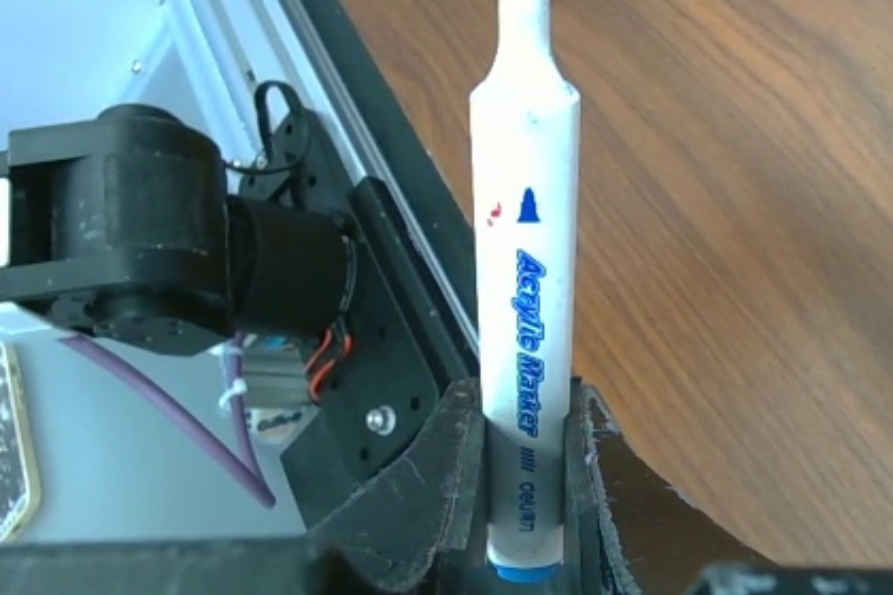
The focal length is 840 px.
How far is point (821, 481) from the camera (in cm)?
26.6
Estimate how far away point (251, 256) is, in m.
0.352
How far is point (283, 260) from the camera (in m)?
0.364
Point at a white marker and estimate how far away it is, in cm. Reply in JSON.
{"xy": [526, 107], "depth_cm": 9.3}
